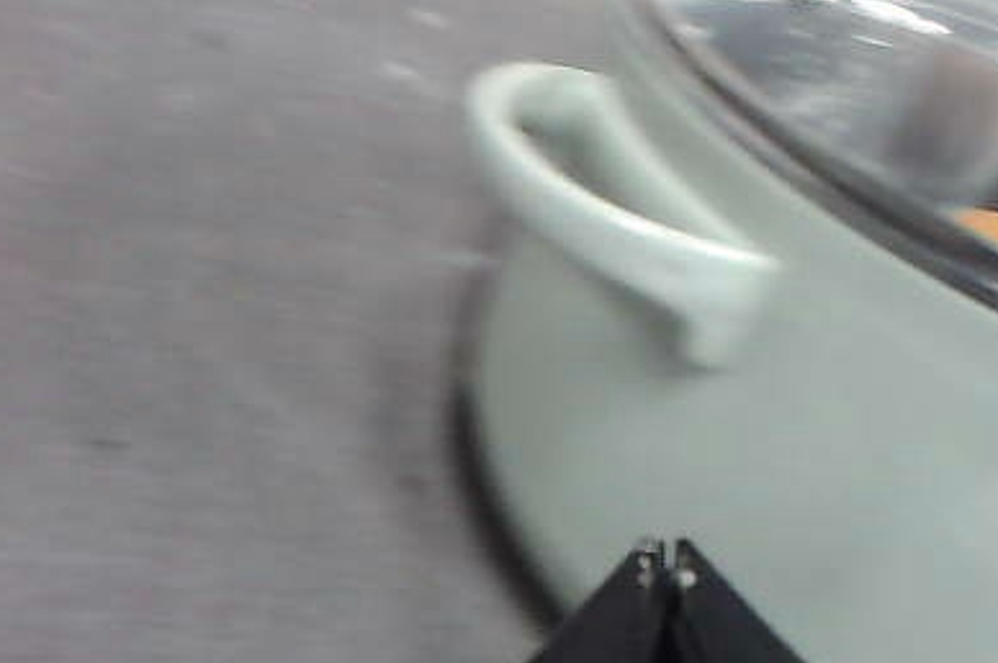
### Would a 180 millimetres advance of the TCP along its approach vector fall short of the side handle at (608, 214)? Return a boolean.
false

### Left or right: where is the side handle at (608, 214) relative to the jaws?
left

